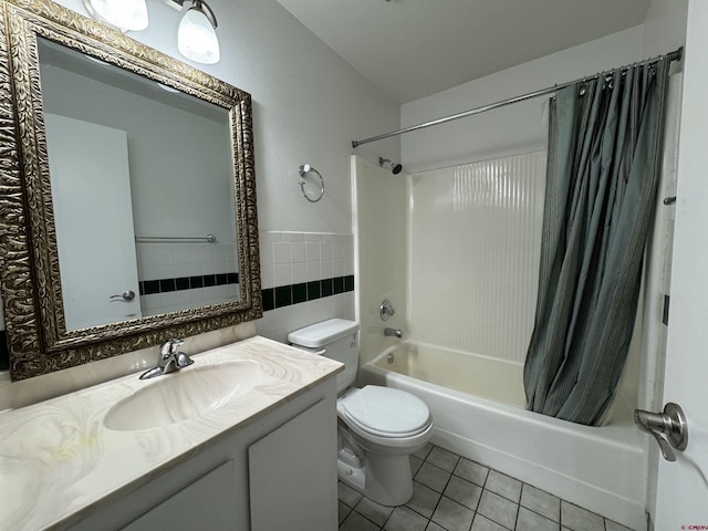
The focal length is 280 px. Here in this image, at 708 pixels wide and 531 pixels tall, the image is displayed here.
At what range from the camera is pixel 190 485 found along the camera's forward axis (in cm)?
58

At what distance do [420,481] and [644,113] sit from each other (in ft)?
6.54

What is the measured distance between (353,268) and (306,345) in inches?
25.9

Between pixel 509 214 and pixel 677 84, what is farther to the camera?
pixel 509 214

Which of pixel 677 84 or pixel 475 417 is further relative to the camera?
pixel 475 417

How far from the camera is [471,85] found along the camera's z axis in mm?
1999

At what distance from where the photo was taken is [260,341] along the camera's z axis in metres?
1.20

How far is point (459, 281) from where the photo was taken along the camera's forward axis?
2172 millimetres

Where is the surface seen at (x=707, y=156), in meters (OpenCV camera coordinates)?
(0.51, -0.16, 0.40)

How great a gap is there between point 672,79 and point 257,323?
200 cm

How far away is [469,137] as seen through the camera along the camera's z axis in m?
2.06

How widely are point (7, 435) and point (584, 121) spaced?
227 cm

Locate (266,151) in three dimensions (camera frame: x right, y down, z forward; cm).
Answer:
(-41, -54, 129)

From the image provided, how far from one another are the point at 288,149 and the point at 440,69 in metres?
1.25

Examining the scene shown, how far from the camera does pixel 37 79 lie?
73 cm

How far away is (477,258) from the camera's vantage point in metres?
2.08

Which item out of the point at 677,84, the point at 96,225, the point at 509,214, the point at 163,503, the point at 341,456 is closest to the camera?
the point at 163,503

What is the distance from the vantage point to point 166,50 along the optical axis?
3.20 feet

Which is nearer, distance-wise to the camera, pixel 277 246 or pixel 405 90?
pixel 277 246

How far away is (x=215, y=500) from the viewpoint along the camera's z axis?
0.62 meters

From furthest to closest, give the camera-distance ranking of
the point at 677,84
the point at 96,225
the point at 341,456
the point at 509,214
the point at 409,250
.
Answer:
the point at 409,250, the point at 509,214, the point at 341,456, the point at 677,84, the point at 96,225

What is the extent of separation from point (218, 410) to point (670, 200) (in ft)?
5.25

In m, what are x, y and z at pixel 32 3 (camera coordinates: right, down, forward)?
(-0.84, -0.68, 0.72)
